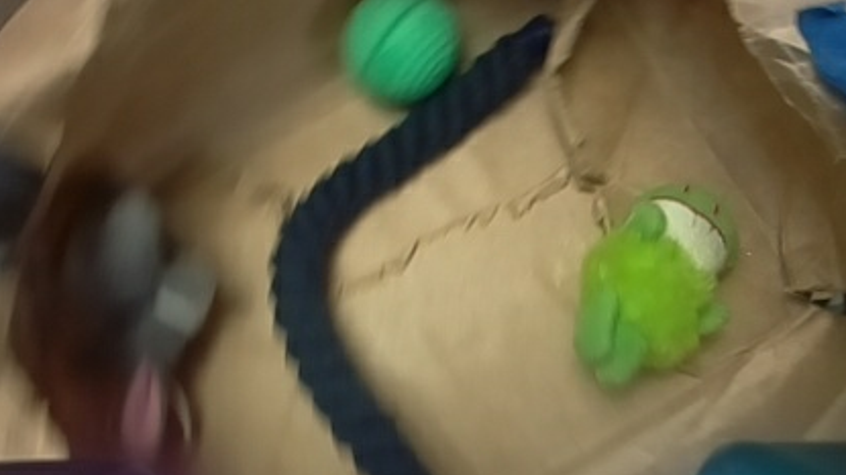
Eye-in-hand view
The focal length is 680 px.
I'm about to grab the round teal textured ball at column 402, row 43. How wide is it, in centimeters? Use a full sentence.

To grasp the round teal textured ball at column 402, row 43, the gripper must open about 4.3 centimeters.

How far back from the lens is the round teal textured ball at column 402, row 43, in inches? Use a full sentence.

Looking through the camera, the round teal textured ball at column 402, row 43 is about 9.1 inches away.

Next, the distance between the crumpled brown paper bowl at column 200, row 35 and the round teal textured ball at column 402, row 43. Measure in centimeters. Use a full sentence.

Measured in 3D, the distance from the crumpled brown paper bowl at column 200, row 35 to the round teal textured ball at column 402, row 43 is 7.0 centimeters.

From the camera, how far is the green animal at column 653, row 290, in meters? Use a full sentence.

The distance from the camera to the green animal at column 653, row 290 is 0.206 meters.

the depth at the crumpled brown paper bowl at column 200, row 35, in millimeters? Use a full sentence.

Measured from the camera, the crumpled brown paper bowl at column 200, row 35 is 230 millimeters away.

